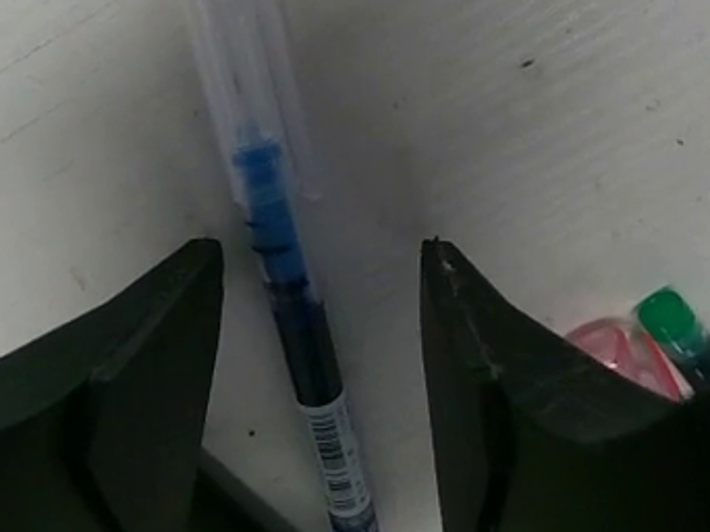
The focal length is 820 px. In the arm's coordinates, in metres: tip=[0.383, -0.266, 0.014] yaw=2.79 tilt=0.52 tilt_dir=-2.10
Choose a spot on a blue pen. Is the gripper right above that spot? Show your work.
Blue pen: pixel (285, 302)
Spot straight below the gripper: (317, 248)
Offset right in the image ~ -0.006 m
Offset up in the image ~ -0.009 m
Image right, in the arm's axes = (cos(yaw), sin(yaw)) = (cos(2.79), sin(2.79)) = (-0.939, 0.344)
Image up, in the arm's axes = (-sin(yaw), cos(yaw)) = (-0.344, -0.939)
Move = offset right * image right + offset up * image up = -0.006 * (-0.939, 0.344) + (-0.009) * (-0.344, -0.939) = (0.009, 0.006) m
Goal = tip + move = (0.383, -0.266) + (0.009, 0.006) = (0.392, -0.260) m
Distance to move = sqrt(0.009**2 + 0.006**2) = 0.011 m
Lined up (within 0.02 m)? 0.011 < 0.02, so yes
